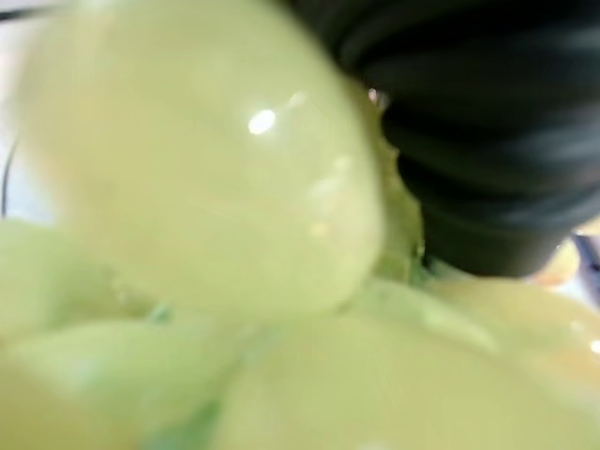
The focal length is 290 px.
camera depth of point (550, 218) ... 6.6 cm.
camera depth of point (432, 372) ... 9.1 cm.
camera depth of point (40, 417) ... 8.6 cm.
